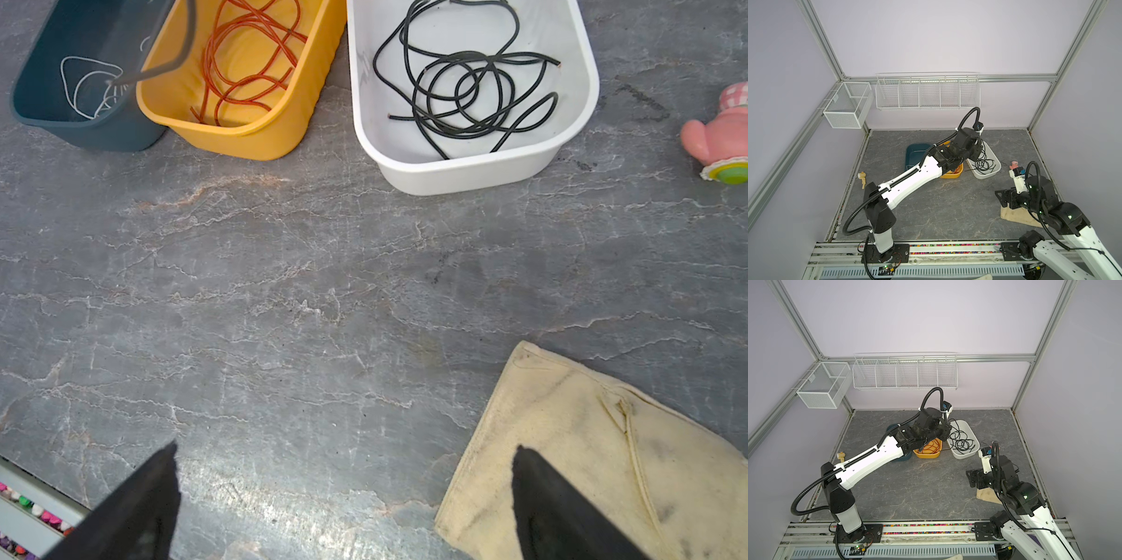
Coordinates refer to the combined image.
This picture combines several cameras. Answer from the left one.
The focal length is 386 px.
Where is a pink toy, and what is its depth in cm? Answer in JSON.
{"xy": [739, 135], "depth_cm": 24.7}
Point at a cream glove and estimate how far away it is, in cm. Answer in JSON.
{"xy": [621, 455], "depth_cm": 23.4}
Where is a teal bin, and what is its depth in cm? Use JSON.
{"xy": [74, 11], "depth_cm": 45.0}
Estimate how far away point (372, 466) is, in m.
0.273
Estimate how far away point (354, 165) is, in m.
0.350
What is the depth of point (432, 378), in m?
0.281
